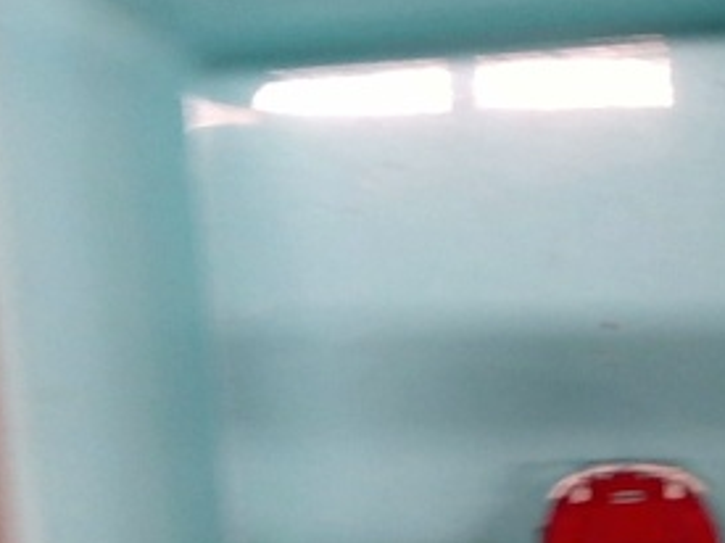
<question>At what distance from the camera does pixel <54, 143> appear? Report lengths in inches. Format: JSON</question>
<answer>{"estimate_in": 8.4}</answer>
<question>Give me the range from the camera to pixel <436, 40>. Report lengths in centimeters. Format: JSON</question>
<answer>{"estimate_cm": 27.2}</answer>
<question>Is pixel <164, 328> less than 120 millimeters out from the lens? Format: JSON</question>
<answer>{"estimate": false}</answer>
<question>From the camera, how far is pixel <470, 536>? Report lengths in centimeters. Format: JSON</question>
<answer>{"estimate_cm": 28.4}</answer>
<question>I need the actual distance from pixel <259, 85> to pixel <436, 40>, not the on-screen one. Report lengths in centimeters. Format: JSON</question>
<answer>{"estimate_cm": 5.0}</answer>
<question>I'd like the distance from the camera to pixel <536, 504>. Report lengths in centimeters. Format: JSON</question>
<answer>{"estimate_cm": 28.1}</answer>
